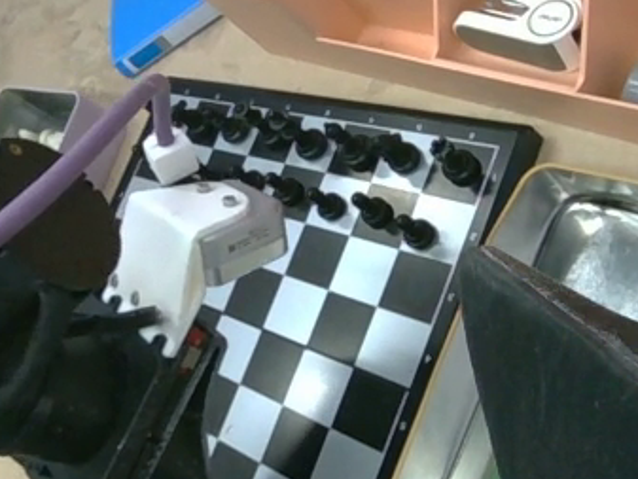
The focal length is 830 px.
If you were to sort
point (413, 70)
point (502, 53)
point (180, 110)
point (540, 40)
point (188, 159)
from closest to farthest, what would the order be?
point (188, 159) < point (540, 40) < point (502, 53) < point (413, 70) < point (180, 110)

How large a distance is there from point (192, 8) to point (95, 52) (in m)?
0.13

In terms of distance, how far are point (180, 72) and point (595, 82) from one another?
318mm

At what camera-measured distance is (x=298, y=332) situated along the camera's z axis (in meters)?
0.45

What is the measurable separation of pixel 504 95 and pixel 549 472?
1.072 ft

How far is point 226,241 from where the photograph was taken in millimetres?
321

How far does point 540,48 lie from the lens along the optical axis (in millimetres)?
387

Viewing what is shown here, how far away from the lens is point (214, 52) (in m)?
0.58

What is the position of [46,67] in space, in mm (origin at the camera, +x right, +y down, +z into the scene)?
(-245, -154, 706)

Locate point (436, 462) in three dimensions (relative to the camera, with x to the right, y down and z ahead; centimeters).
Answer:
(5.1, 10.0, 38.4)

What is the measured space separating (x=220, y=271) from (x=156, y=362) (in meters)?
0.04

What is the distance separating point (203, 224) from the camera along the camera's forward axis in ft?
1.04

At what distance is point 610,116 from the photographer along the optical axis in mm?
382

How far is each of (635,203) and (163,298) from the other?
0.21 meters

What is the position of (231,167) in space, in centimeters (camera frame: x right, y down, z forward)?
(-5.6, -4.5, 51.2)

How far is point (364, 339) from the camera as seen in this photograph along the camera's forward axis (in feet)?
1.39

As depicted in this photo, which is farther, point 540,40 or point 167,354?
point 540,40

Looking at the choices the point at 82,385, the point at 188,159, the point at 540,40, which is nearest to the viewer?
the point at 82,385

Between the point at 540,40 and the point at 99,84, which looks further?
the point at 99,84

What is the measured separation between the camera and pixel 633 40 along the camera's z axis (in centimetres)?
39.9

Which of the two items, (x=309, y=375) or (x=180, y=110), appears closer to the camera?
(x=309, y=375)

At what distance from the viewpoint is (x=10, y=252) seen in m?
0.22

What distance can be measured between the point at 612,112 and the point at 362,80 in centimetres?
17.0
